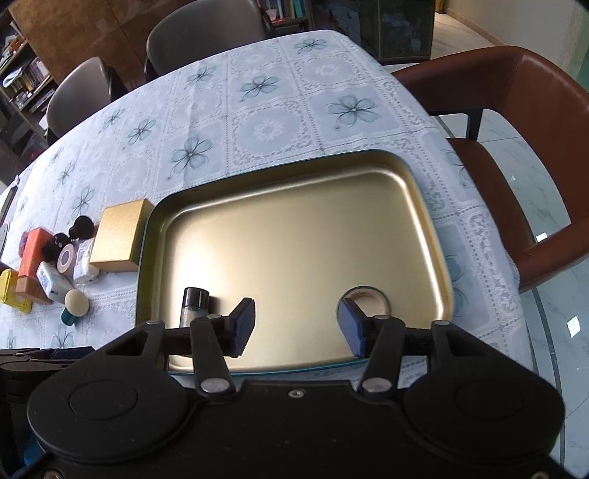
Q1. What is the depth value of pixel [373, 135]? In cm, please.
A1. 34.1

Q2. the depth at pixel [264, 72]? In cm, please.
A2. 46.2

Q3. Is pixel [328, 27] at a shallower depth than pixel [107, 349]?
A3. no

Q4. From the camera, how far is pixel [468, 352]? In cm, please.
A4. 6.9

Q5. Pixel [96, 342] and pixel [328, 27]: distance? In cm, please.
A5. 197.8

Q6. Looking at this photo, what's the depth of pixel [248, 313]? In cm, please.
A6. 12.5

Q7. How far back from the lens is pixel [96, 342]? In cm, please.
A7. 27.9

